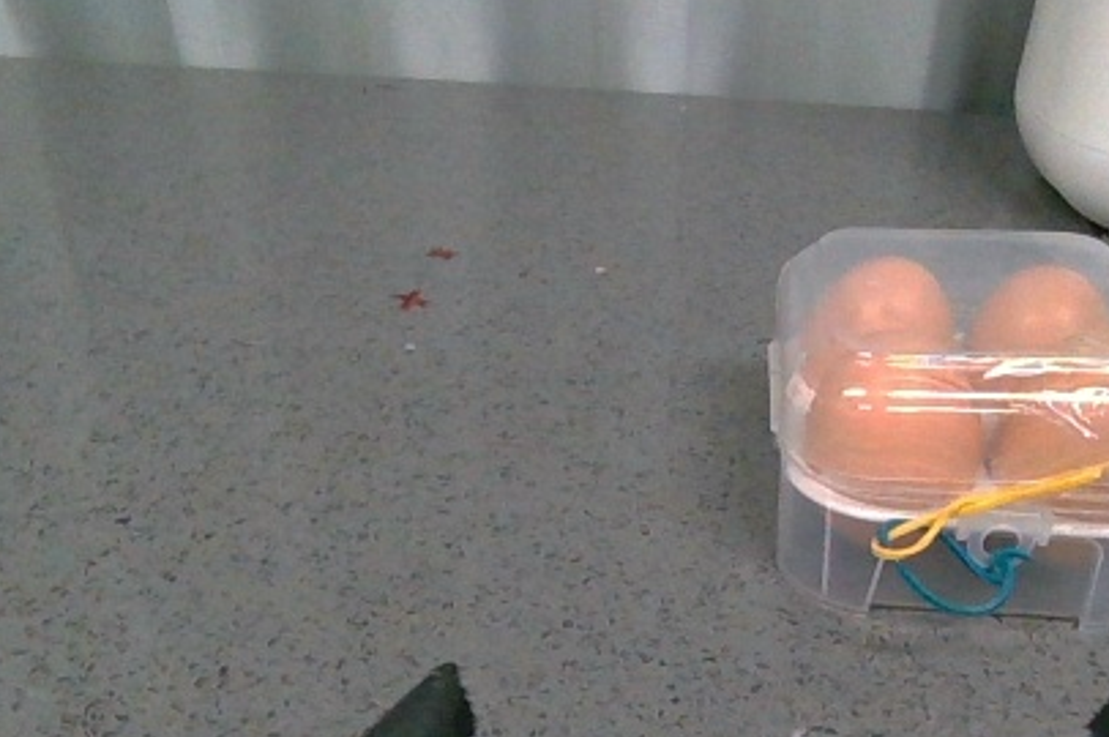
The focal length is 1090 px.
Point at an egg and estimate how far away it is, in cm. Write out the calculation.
Location: (1047, 301)
Endpoints: (981, 308), (1107, 308)
Span in pixels = 1107 - 981 = 126 px
True span ≈ 3.2 cm
Distance = focal length × true span / span in pixels = 1090 × 3.2 / 126 = 27.7 cm
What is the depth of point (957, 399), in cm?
24.2
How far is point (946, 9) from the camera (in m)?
0.670
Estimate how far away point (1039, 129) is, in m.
0.509
